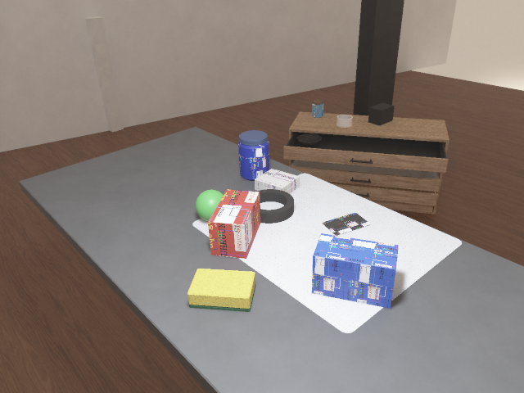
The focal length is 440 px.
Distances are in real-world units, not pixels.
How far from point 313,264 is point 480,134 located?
3.444 meters

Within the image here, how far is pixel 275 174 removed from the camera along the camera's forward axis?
1.053m

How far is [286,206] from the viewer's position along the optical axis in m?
0.932

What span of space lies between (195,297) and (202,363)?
0.113m

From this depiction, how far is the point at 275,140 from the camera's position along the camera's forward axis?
3656 millimetres

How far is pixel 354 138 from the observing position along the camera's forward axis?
8.521 ft

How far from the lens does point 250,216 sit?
2.713 ft

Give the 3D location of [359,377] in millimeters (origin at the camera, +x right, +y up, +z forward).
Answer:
(129, -241, 587)

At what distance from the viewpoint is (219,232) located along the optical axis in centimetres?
80.2

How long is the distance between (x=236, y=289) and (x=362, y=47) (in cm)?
263.0

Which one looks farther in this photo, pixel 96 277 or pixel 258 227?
pixel 96 277

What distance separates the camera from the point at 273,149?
3494 millimetres

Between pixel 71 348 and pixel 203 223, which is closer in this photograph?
pixel 203 223

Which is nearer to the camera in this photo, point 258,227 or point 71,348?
point 258,227

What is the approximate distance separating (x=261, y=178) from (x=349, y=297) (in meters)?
0.410

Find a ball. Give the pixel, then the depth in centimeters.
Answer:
(207, 203), 89.4 centimeters

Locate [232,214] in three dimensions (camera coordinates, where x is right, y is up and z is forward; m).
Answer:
(-0.055, -0.032, 0.816)

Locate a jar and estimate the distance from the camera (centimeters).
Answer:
(253, 154), 105.3 centimeters

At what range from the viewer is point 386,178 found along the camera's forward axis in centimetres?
246.5
